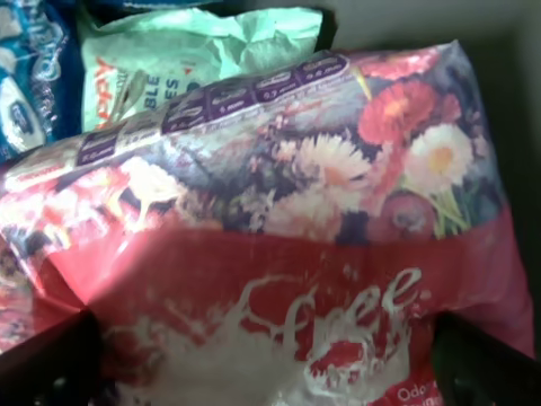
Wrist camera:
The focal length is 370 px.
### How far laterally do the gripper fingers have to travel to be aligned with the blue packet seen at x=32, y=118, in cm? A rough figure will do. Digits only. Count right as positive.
-8

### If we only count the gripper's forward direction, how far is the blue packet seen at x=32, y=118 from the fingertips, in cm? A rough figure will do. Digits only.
6

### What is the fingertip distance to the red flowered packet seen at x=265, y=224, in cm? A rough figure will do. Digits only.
4

